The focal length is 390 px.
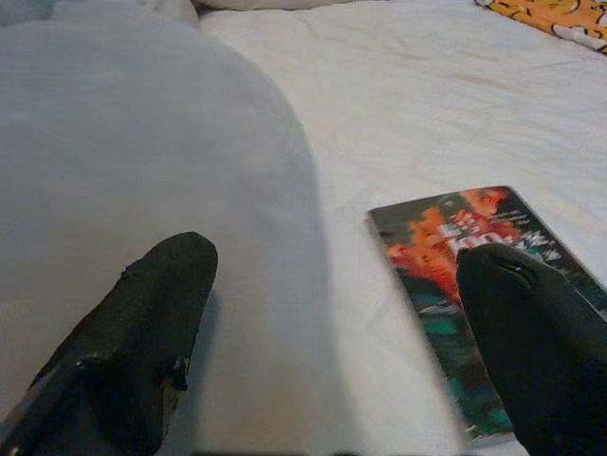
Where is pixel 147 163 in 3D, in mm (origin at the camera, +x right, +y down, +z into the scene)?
(-61, -25, 148)

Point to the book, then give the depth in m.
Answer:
[432, 267], 0.303 m

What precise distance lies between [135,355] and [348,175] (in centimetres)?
37.8

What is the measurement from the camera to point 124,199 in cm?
12.9

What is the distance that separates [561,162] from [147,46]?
1.459 ft

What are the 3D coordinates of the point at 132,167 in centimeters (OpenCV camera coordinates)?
(-6.4, -2.2, 14.3)

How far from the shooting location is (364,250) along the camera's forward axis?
13.50 inches

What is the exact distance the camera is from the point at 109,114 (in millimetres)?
159

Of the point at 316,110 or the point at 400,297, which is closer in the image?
the point at 400,297

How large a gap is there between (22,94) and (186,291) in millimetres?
121

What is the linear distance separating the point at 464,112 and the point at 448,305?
0.36m

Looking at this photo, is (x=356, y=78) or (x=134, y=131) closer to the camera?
(x=134, y=131)

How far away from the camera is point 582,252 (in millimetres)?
344

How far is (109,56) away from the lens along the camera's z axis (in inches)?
7.71

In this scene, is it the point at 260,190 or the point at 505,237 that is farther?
the point at 505,237

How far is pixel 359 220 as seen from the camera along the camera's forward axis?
1.212 ft

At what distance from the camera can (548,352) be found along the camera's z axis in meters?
0.07

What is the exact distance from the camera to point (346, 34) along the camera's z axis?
78.8cm
